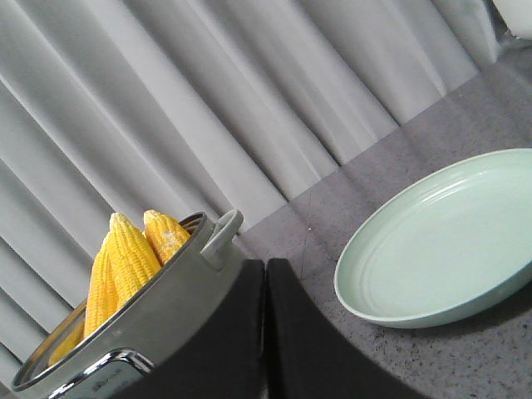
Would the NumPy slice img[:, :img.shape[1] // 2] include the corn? yes
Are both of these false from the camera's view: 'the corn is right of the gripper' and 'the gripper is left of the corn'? yes
